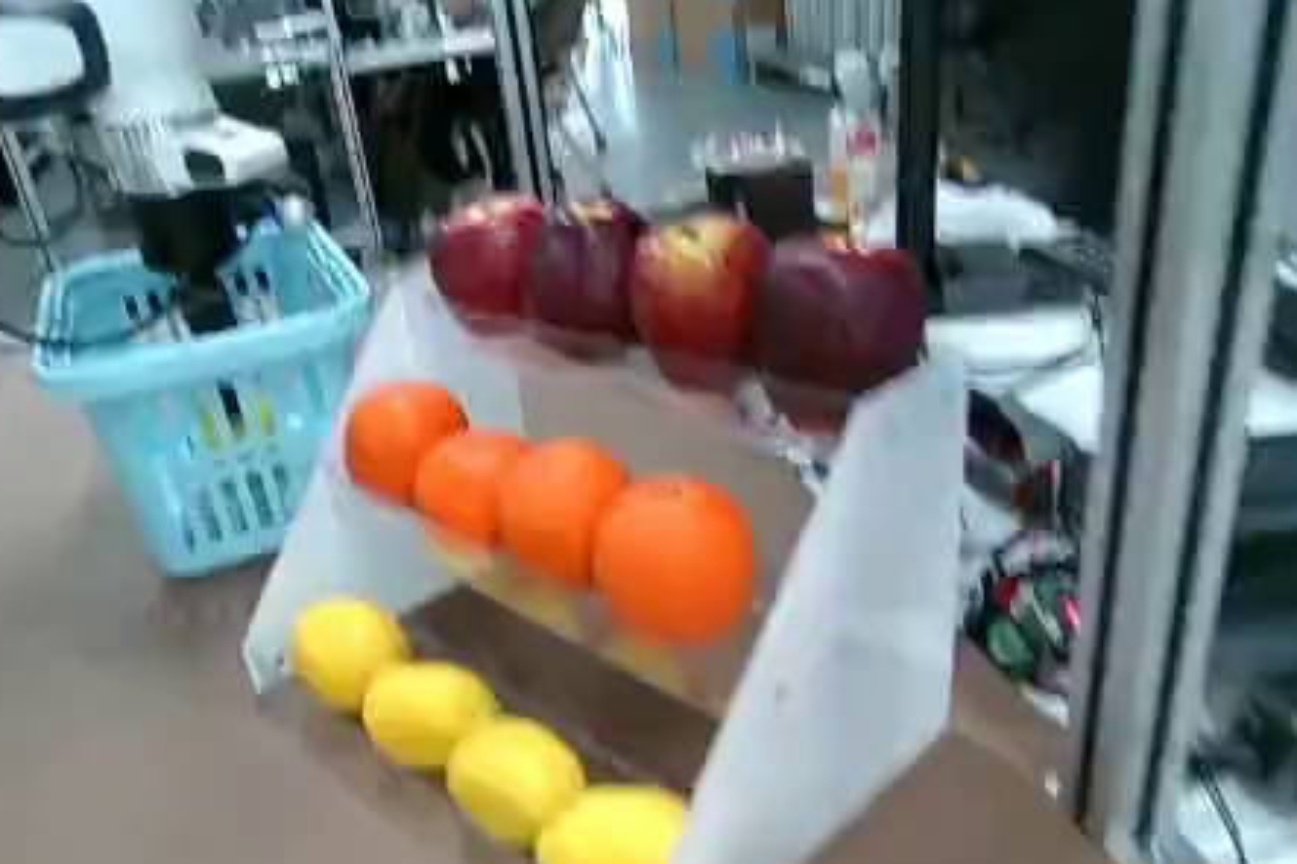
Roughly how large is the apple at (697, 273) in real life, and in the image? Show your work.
Physical size: about 7.8 cm
Endpoints: (674, 378), (711, 215)
Size in the image = sqrt((711 - 674)^2 + (378 - 215)^2) = 167 px
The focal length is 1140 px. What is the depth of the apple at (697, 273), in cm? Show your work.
Depth = focal length * physical size / size in the image = 1140 * 7.8 / 167 = 53.2 cm
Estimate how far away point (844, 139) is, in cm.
140.9
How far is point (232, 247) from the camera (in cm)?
85.9
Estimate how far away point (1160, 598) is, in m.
0.47
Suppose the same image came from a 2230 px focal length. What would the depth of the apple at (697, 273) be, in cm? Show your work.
Depth = focal length * physical size / size in the image = 2230 * 7.8 / 167 = 104.2 cm
